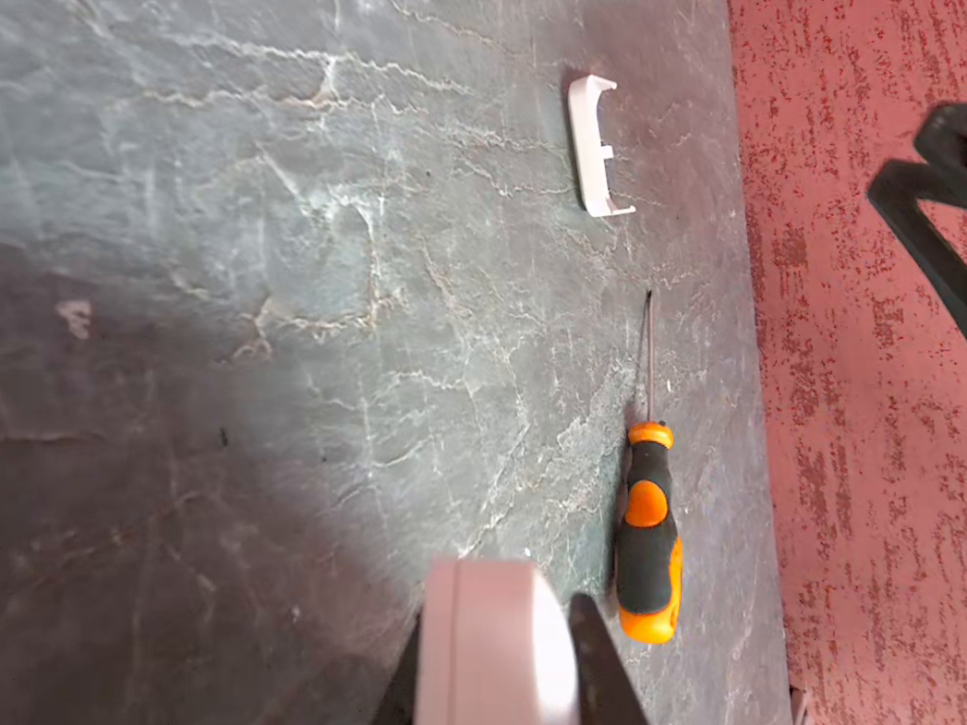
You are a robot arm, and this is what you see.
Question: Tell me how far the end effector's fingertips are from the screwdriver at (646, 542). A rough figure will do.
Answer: It measures 167 mm.

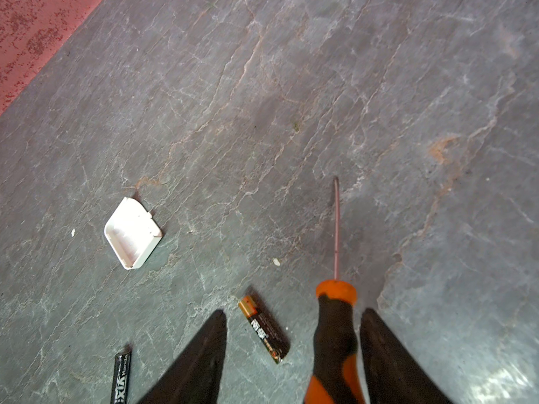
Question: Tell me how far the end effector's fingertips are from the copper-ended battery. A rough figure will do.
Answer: It measures 76 mm.

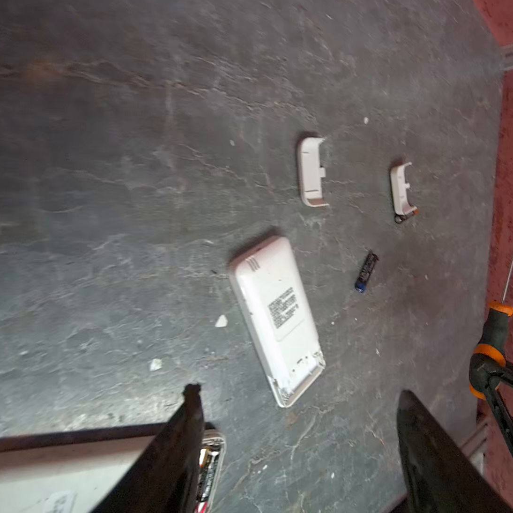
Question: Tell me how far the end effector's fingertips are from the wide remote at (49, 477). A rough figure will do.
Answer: It measures 147 mm.

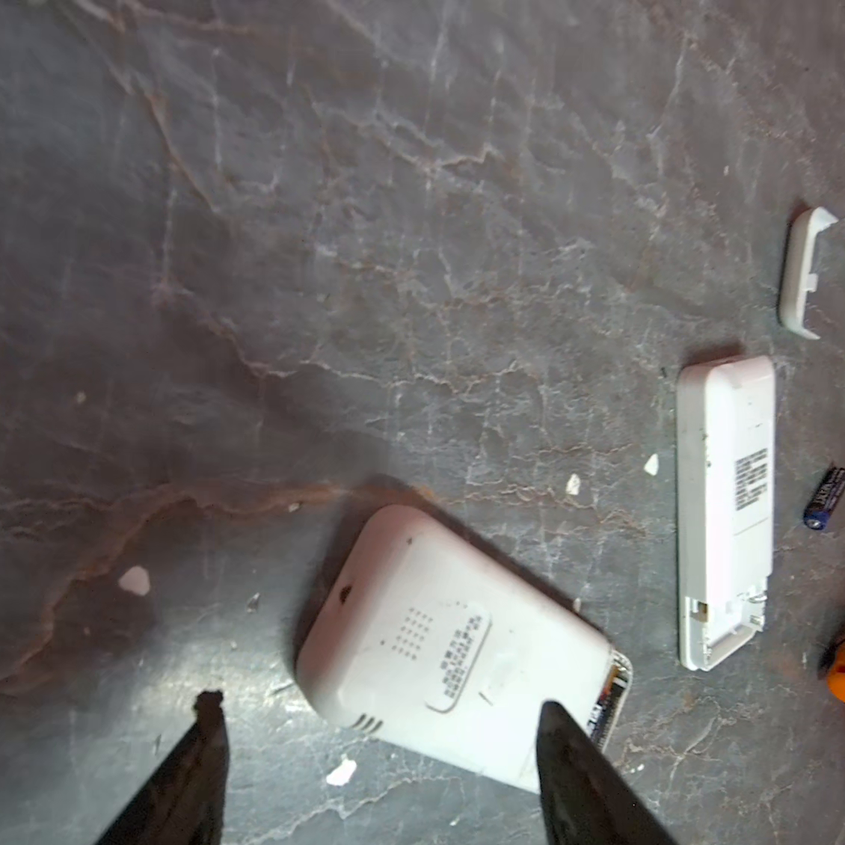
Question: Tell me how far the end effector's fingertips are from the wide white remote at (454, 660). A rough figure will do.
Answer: It measures 53 mm.

